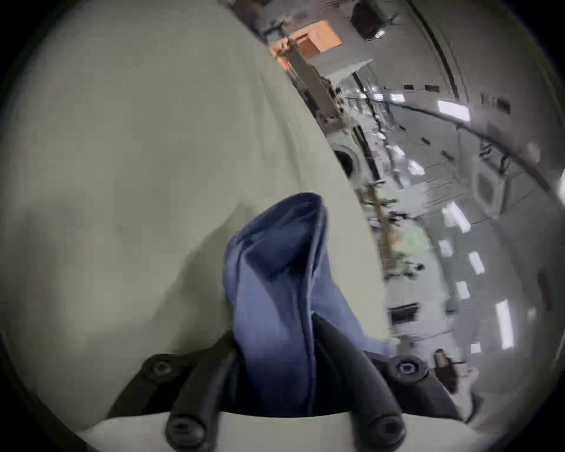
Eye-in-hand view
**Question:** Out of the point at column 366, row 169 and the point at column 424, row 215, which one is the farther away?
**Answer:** the point at column 424, row 215

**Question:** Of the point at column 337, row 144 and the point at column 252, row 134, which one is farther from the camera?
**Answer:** the point at column 337, row 144

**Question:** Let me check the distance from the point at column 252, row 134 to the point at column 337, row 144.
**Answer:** 1.29 m

